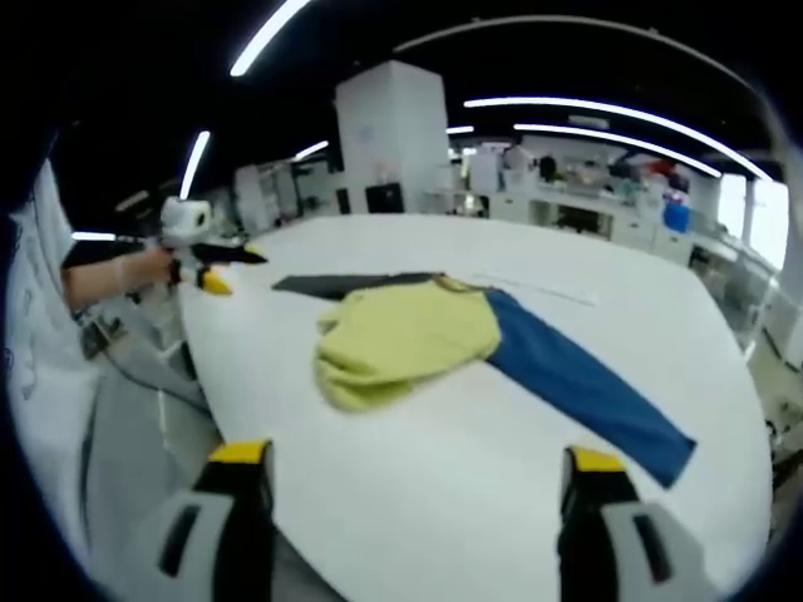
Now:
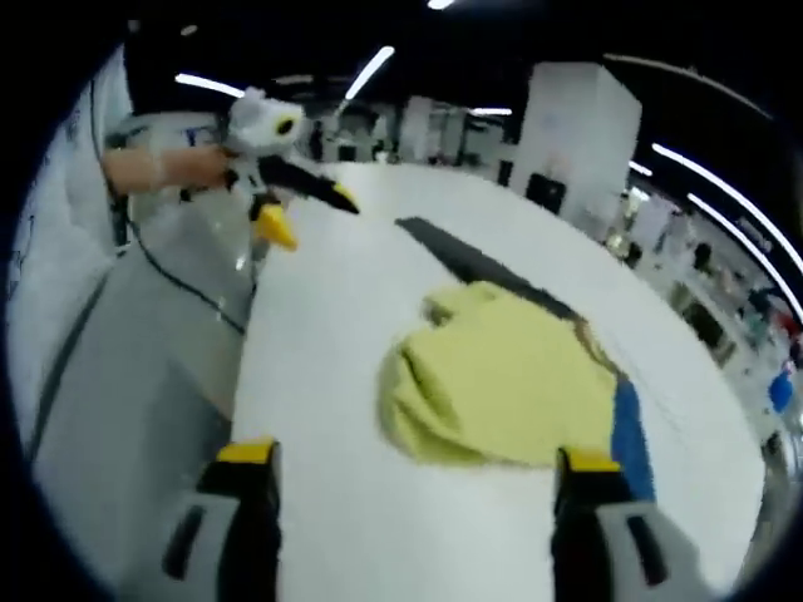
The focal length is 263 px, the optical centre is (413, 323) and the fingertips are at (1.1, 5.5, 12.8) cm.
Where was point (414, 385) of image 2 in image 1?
[336, 367]
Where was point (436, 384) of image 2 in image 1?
[350, 361]
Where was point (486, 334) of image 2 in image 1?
[366, 318]
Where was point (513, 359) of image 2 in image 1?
[395, 323]
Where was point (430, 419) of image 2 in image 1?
[359, 379]
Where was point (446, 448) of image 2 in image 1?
[380, 391]
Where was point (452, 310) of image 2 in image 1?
[337, 318]
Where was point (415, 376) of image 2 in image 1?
[334, 363]
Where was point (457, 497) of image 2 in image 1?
[402, 420]
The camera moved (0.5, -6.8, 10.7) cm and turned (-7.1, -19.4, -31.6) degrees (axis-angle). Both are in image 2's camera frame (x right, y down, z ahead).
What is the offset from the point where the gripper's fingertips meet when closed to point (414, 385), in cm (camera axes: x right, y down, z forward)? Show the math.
In image 1: (336, 367)
Lens distortion: small
Corrected for the turn = (336, 367) rotated by (7.1, 19.4, 31.6) degrees = (421, 313)
Parallax in y = 313 − 385 = -72 px
Pixels from centre = 313 − 323 = -10 px
Depth = (focal length × move down − pixels from centre × move ahead) / parallax = (263 × (-6.8) − (-10) × 10.7) / (-72) = (-1788.4 − (-107)) / (-72) = -1681.4 / (-72) = 23.4 cm
Right of the camera = (x − centre x) × depth / focal length = (414 − 413) × 23.4 / 263 = 0.1 cm
Down from the camera = (y − centre y) × depth / focal length = (385 − 323) × 23.4 / 263 = 5.5 cm
From the fingertips = (right, down, depth) − fingertips = (0.1, 5.5, 23.4) − (1.1, 5.5, 12.8) = (-1.0, 0.0, 10.6) cm
Between the fingers? no
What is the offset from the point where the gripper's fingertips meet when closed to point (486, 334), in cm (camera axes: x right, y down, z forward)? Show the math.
In image 1: (366, 318)
Lens distortion: small
Corrected for the turn = (366, 318) rotated by (7.1, 19.4, 31.6) degrees = (470, 287)
Parallax in y = 287 − 334 = -47 px
Pixels from centre = 287 − 323 = -36 px
Depth = (focal length × move down − pixels from centre × move ahead) / parallax = (263 × (-6.8) − (-36) × 10.7) / (-47) = (-1788.4 − (-385.2)) / (-47) = -1403.2 / (-47) = 29.9 cm
Right of the camera ≈ 8.5 cm
Down from the camera ≈ 1.3 cm
From the fingertips = (right, down, depth) − fingertips = (8.5, 1.3, 29.9) − (1.1, 5.5, 12.8) = (7.4, -4.2, 17.1) cm
Between the fingers? no
